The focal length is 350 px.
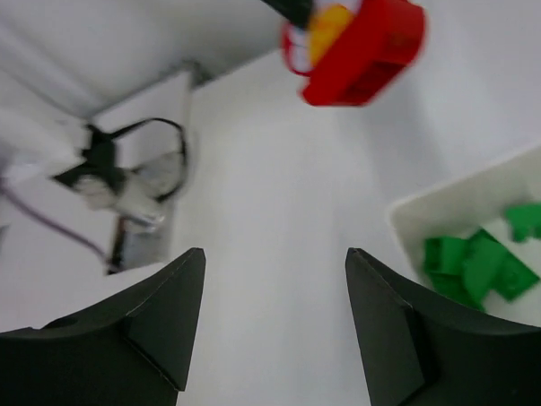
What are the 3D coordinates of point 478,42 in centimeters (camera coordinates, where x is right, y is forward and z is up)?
(24.9, 41.3, 19.2)

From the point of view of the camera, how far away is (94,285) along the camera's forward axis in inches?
22.29

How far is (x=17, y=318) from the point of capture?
24.89 inches

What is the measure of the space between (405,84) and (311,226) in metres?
0.215

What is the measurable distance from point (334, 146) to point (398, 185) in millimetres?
106

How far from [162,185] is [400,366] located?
532 millimetres

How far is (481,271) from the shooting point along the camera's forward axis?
10.59 inches

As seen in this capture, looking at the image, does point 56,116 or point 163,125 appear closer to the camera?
point 56,116

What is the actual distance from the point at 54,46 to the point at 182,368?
0.818 meters

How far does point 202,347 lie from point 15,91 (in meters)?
0.350

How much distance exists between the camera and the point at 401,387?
8.5 centimetres

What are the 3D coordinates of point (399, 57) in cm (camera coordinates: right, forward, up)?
(5.7, 15.4, 6.4)

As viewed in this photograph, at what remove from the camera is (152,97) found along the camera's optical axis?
2.392 feet

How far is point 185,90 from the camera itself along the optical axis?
682mm

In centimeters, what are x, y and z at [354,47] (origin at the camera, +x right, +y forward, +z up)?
(3.7, 15.2, 6.8)

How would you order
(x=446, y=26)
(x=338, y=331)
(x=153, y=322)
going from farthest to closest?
(x=446, y=26)
(x=338, y=331)
(x=153, y=322)

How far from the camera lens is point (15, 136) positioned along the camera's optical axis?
1.280 ft

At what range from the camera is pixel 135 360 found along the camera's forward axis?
7.8 cm

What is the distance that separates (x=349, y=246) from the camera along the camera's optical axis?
38.5cm

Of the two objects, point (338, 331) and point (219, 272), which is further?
point (219, 272)

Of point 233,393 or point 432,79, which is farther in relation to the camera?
point 432,79

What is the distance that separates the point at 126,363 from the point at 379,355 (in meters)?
0.070

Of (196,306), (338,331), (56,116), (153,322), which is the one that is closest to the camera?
(153,322)
